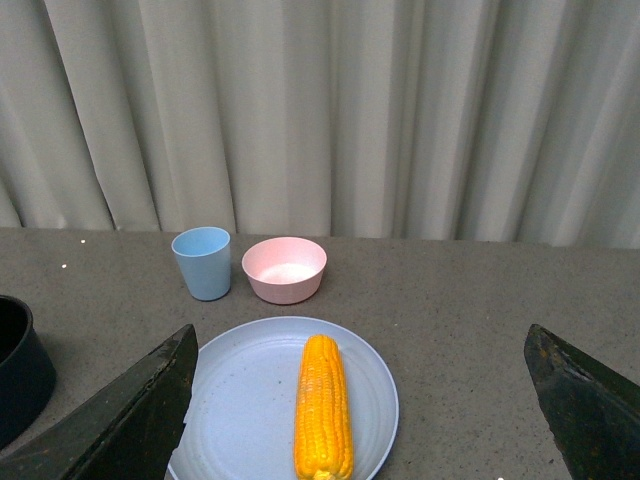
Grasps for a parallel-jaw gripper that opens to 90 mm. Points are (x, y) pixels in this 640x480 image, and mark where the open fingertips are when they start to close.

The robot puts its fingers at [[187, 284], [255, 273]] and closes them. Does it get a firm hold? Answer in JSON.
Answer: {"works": false, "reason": "slips"}

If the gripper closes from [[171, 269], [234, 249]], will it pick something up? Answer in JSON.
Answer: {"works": true}

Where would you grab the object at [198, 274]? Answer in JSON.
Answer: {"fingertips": [[170, 265], [237, 253]]}

